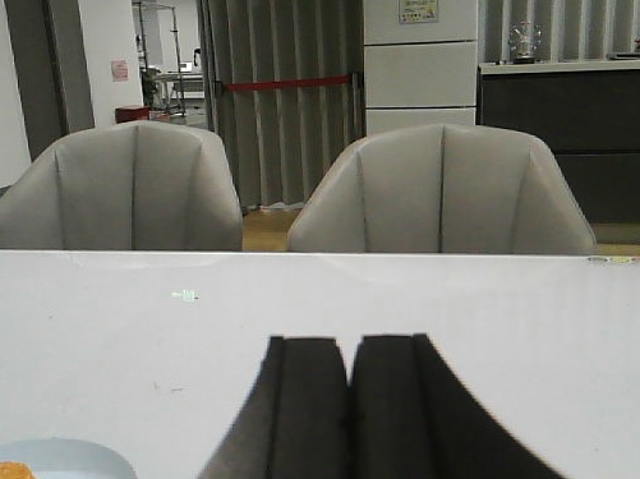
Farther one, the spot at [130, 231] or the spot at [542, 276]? spot at [130, 231]
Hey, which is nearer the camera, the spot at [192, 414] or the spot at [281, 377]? spot at [281, 377]
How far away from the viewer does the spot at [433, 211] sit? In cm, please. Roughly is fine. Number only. 104
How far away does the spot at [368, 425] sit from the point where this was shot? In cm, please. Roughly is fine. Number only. 9
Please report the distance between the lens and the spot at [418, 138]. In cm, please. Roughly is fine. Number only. 105
